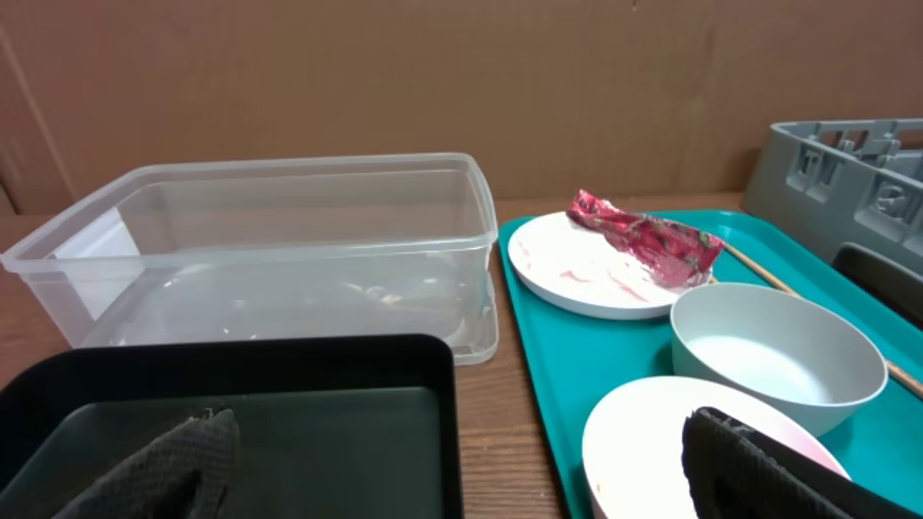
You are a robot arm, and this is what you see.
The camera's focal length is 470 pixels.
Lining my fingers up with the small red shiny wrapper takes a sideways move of 19 centimeters to the right.
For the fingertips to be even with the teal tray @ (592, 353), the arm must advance 22 centimeters.
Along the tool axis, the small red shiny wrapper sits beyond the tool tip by 30 centimeters.
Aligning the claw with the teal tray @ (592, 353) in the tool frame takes 10 centimeters to the right and 15 centimeters down.
